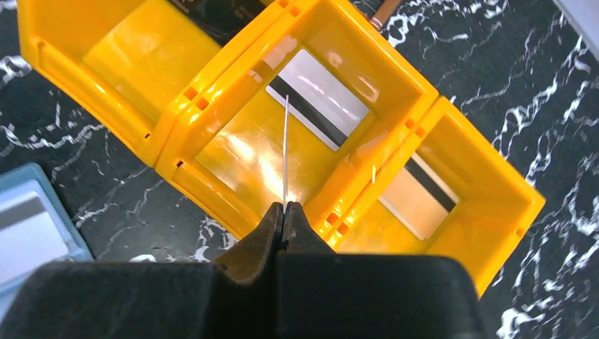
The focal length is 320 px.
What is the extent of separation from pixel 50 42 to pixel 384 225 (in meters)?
0.300

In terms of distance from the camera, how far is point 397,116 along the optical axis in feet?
0.788

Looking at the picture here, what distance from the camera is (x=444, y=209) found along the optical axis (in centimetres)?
30.6

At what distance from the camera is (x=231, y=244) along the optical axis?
27.4 centimetres

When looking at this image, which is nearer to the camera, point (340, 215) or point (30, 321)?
point (30, 321)

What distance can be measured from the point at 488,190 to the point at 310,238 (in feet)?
0.751

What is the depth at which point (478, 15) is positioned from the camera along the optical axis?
33.2 centimetres

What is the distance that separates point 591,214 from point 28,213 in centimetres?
53.5

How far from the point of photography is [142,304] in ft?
0.100

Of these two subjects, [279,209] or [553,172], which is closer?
[279,209]

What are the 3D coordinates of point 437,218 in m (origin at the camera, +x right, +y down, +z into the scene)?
(0.133, 0.047, 0.304)

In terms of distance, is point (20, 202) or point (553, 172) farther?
point (553, 172)

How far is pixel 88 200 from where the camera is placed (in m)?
0.255

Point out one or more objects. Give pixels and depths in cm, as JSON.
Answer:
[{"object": "thin credit card", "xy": [285, 146], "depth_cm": 28.2}, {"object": "silver card", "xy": [320, 109], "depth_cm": 29.0}, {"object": "tan card", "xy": [418, 192], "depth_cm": 30.2}, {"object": "dark card", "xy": [218, 7], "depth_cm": 27.6}]

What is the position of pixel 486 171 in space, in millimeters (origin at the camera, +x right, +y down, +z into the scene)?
(146, 2, 245)

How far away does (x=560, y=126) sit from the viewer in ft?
1.126

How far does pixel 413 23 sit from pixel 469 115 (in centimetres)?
10.9

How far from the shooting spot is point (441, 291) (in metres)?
0.031
